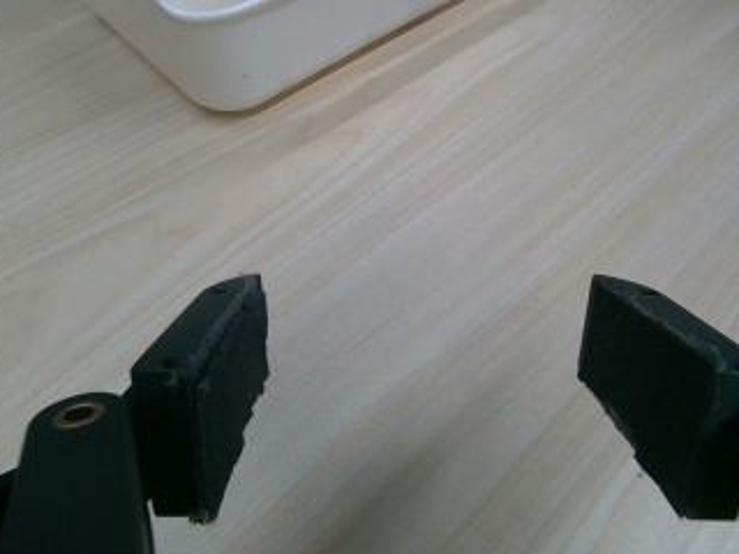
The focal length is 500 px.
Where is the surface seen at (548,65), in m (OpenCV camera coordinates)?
(0.085, -0.101, 0.236)

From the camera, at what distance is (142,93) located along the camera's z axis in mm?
225

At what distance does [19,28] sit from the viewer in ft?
0.822

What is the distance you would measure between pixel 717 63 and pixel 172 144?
0.844ft

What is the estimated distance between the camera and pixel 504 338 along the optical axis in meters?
0.161

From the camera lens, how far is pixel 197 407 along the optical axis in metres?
0.067

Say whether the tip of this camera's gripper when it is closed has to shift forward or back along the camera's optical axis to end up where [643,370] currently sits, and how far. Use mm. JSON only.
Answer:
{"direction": "back", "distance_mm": 30}

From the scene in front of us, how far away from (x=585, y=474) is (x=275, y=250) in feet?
0.399

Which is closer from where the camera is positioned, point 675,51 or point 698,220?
point 698,220

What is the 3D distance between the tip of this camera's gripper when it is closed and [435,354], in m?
0.050

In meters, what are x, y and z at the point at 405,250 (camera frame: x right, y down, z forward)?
(0.013, -0.010, 0.180)

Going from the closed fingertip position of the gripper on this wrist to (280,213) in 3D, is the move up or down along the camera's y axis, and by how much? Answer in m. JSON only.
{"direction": "up", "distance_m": 0.030}

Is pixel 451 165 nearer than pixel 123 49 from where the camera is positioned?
Yes

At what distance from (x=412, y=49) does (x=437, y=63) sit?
1.6cm

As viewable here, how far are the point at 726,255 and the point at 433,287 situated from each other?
10.9 centimetres

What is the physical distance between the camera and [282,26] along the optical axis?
18.7 centimetres

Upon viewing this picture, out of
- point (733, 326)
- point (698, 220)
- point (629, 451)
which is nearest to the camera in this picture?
point (629, 451)

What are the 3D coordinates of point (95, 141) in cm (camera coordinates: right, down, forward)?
(-11.4, -5.6, 20.9)

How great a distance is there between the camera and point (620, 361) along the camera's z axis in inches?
3.46

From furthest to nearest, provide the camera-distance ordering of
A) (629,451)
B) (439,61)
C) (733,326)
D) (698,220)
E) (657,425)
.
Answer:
1. (439,61)
2. (698,220)
3. (733,326)
4. (629,451)
5. (657,425)

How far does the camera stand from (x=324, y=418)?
0.485 ft

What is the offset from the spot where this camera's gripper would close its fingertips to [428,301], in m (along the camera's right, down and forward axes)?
(0.007, 0.002, 0.056)

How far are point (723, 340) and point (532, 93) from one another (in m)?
0.179

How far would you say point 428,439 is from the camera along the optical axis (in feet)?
0.475

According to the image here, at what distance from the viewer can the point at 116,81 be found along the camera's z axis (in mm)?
229

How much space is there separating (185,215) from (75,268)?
4.2cm
